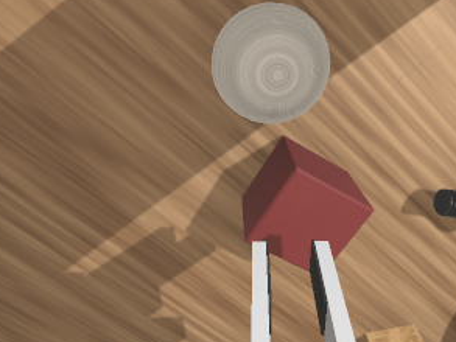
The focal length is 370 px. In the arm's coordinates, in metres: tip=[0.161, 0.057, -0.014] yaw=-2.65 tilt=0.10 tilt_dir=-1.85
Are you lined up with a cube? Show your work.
Cube: at (302, 204)
Where the gripper would land: (283, 231)
Error right in the picture ~ 0.007 m
Error up in the picture ~ 0.011 m
Picture right, in the arm's axes = (cos(yaw), sin(yaw)) = (cos(-2.65), sin(-2.65)) = (-0.882, -0.472)
Picture up, in the arm's axes = (-sin(yaw), cos(yaw)) = (0.472, -0.882)
Move = error right * picture right + error up * picture up = 0.007 * (-0.882, -0.472) + 0.011 * (0.472, -0.882) = (-0.001, -0.013) m
Goal = tip + move = (0.161, 0.057) + (-0.001, -0.013) = (0.160, 0.044) m
Distance to move = sqrt((-0.001)**2 + (-0.013)**2) = 0.013 m
Lined up (within 0.02 m)? 0.013 < 0.02, so yes
